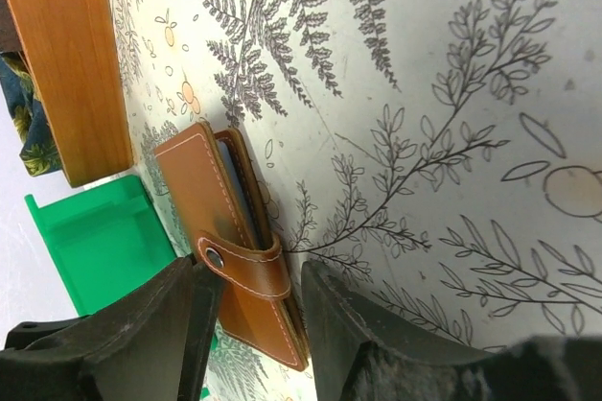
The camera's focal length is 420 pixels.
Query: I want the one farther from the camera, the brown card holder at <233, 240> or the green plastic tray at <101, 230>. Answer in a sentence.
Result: In this photo, of the brown card holder at <233, 240> and the green plastic tray at <101, 230>, the more distant one is the green plastic tray.
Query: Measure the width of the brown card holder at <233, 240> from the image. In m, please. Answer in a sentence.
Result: Width-wise, the brown card holder at <233, 240> comes in at 0.031 meters.
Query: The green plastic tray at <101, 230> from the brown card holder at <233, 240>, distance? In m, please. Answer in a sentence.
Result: A straight line from the green plastic tray at <101, 230> to the brown card holder at <233, 240> would be 0.168 meters long.
